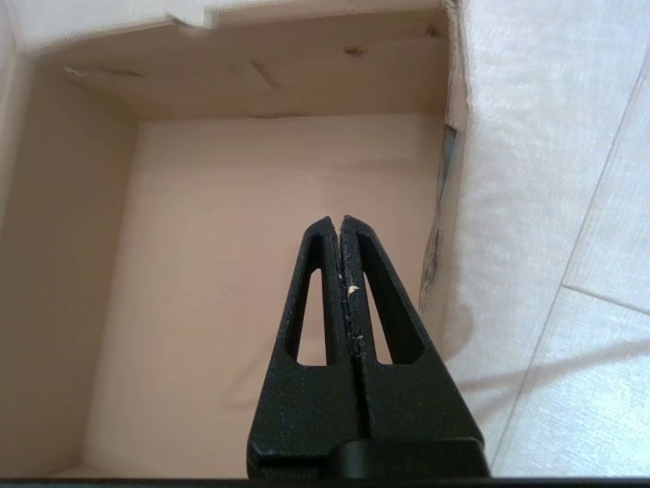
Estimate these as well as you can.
**What depth does the camera see point (196, 165) at?
Options: 36.6 centimeters | 72.7 centimeters**
36.6 centimeters

**distance from camera to point (145, 292)?
Options: 62.0 centimeters | 105.8 centimeters | 36.4 centimeters | 180.4 centimeters**
36.4 centimeters

**Estimate the distance from the camera to point (210, 165).
Options: 15.0 centimeters | 23.3 centimeters | 36.2 centimeters**
36.2 centimeters

**Is point (590, 226) farther from the camera than point (319, 150), or is it the other way around?
Options: point (590, 226) | point (319, 150)**
point (319, 150)

**Need depth of point (304, 184) from the camera.
Options: 50.3 centimeters | 33.0 centimeters**
33.0 centimeters

**Can you tell how far point (170, 457) is from the camera?
Options: 16.2 centimeters | 34.4 centimeters**
34.4 centimeters

